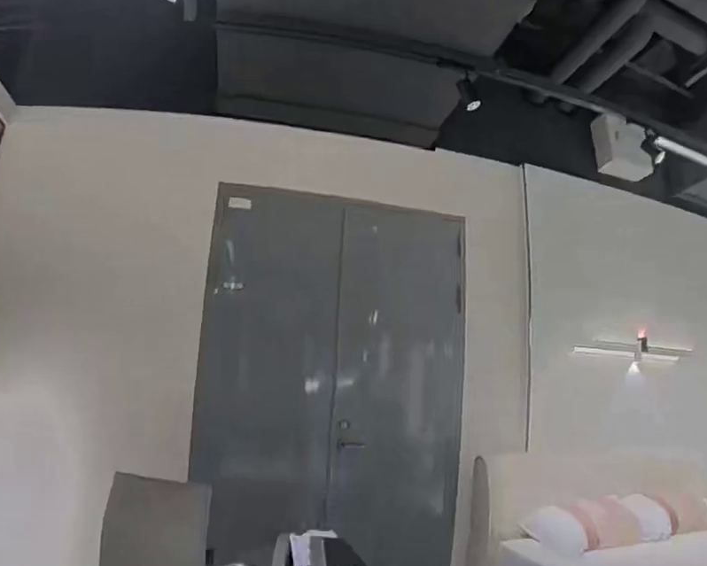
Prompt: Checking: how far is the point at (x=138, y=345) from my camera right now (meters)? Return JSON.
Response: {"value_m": 2.36}

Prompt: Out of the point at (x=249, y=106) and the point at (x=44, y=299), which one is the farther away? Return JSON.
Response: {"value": "point at (x=249, y=106)"}

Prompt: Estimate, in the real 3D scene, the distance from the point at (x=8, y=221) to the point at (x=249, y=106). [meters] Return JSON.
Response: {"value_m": 1.51}

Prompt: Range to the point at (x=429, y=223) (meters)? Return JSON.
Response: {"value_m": 2.93}

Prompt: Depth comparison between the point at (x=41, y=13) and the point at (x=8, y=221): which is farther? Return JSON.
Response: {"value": "point at (x=41, y=13)"}

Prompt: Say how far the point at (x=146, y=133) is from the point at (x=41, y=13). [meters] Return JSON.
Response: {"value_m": 1.41}

